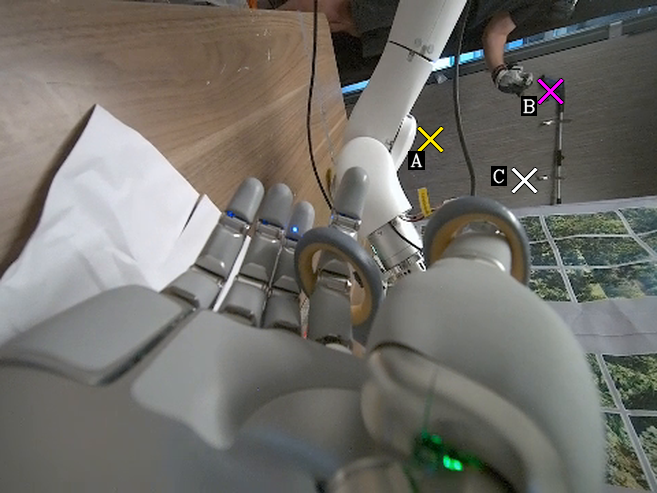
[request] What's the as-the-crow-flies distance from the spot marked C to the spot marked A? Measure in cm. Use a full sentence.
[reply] Between the spot marked C and the spot marked A, the distance is 62.4 centimetres.
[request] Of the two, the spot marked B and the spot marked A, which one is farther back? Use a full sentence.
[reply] Comparing the spot marked B with the spot marked A, the object at greater depth is the spot marked A.
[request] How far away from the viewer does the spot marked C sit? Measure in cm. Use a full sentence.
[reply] The distance between the lens and the spot marked C is 188.7 centimetres.
